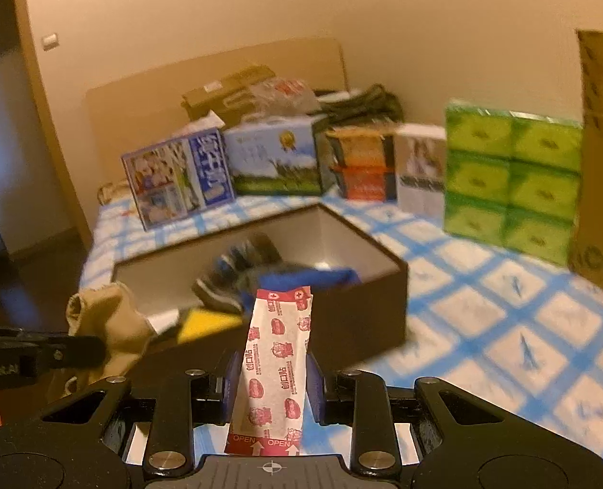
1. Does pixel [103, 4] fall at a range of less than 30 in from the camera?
No
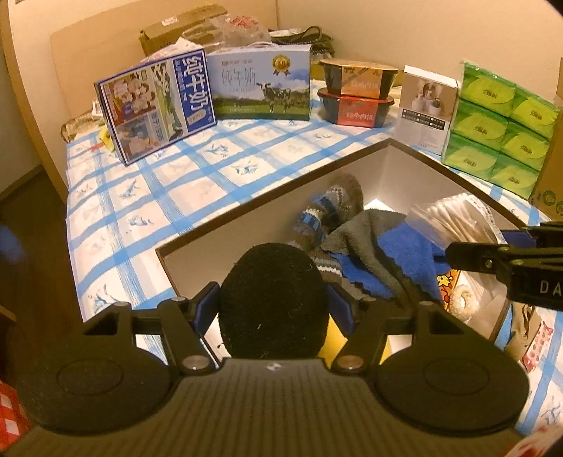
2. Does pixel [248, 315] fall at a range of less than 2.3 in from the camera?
No
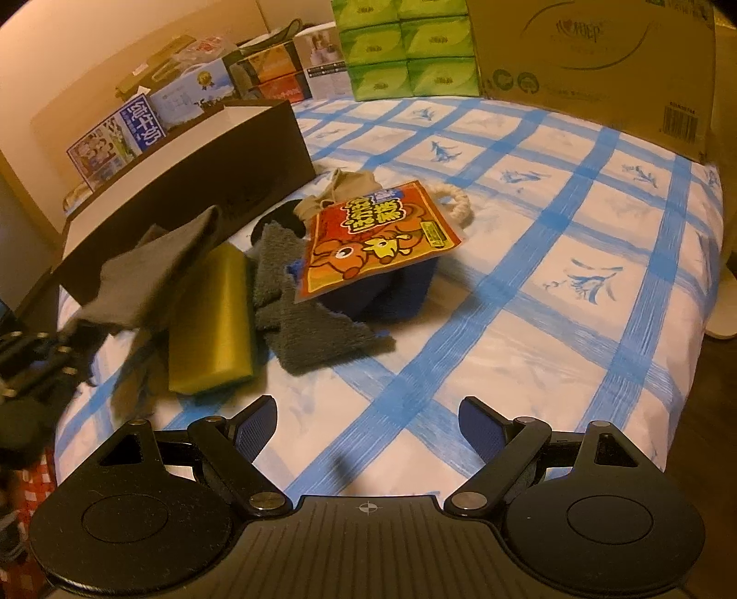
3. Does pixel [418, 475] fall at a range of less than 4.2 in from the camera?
No
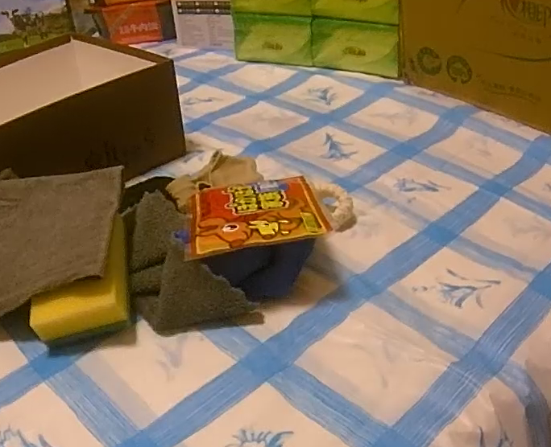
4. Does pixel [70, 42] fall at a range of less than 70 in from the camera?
Yes
